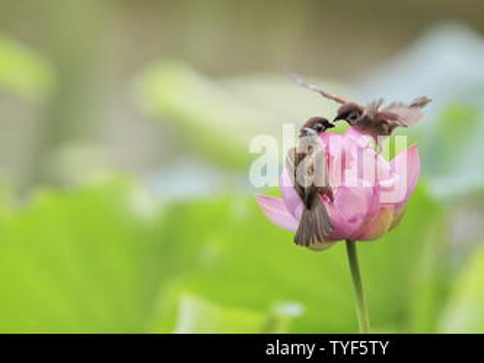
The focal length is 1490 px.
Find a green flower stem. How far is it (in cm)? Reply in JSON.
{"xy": [357, 287], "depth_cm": 157.1}
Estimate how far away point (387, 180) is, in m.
1.51
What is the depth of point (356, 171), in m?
1.51
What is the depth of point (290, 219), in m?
1.52
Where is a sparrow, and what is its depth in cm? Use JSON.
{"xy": [373, 112], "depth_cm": 151.7}
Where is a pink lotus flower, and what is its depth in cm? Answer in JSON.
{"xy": [353, 190], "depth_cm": 149.7}
